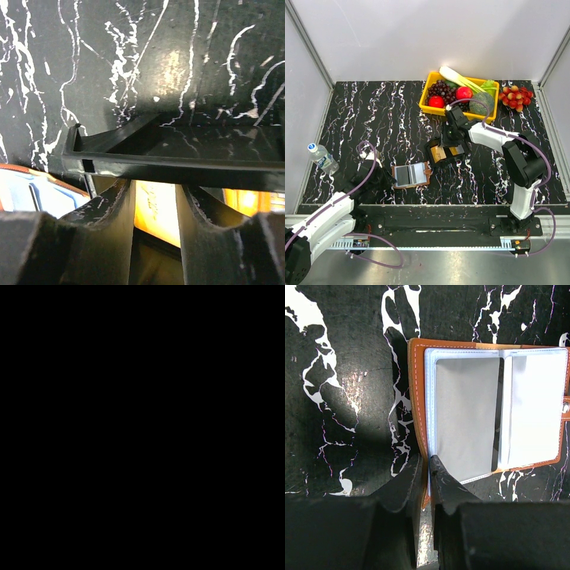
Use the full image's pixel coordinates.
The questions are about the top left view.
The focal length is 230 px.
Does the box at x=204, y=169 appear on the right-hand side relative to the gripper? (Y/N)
Y
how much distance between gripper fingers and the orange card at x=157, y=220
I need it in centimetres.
That's about 5.5 cm.
